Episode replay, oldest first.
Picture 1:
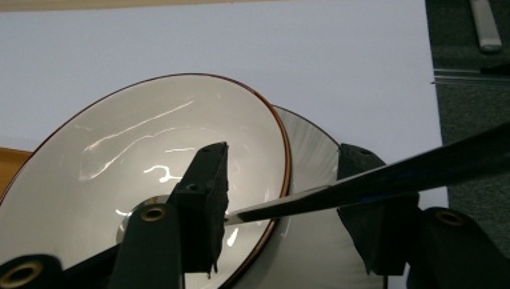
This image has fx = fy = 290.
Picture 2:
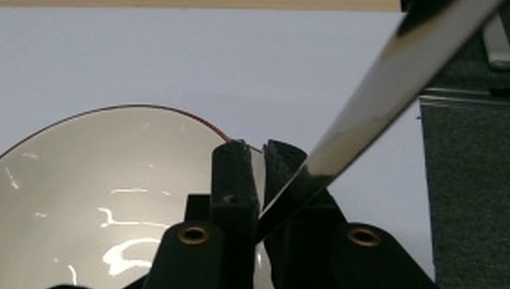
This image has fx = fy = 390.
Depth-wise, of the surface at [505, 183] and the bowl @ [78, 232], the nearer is the bowl @ [78, 232].
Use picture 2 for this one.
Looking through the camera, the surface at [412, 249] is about 19.7 centimeters away.
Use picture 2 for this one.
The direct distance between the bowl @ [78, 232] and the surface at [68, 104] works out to 14.8 centimeters.
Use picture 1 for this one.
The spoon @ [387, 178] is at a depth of 5.0 centimeters.
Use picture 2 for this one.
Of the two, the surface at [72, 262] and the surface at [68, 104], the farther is the surface at [68, 104].
